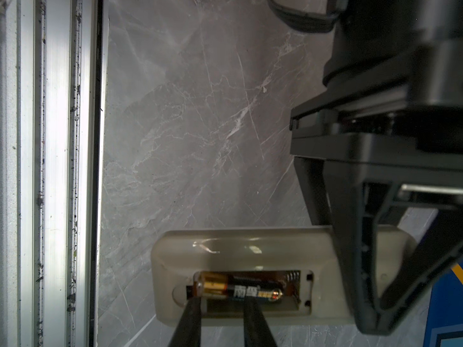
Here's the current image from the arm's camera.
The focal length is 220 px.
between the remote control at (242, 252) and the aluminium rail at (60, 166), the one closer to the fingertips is the remote control.
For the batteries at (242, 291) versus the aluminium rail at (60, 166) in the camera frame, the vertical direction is down.
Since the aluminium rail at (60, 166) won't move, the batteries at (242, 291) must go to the left in the image to meet it.
